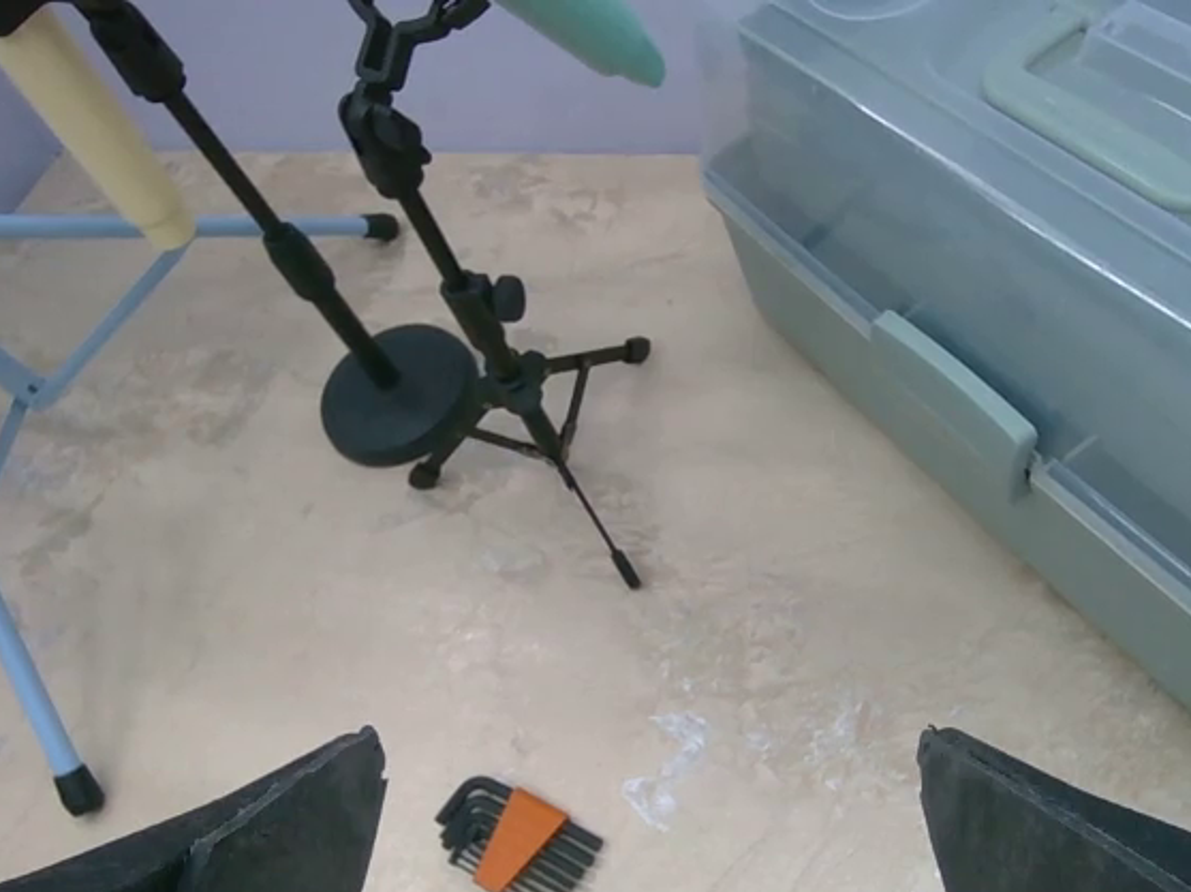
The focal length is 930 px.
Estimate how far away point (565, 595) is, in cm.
52.6
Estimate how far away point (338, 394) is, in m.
0.621
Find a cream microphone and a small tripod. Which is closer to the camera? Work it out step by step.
Cream microphone: at (45, 65), depth ≈ 39.9 cm
Small tripod: at (450, 394), depth ≈ 60.1 cm
Comparison: 39.9 < 60.1
Closer to the camera: cream microphone
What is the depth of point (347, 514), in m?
0.591
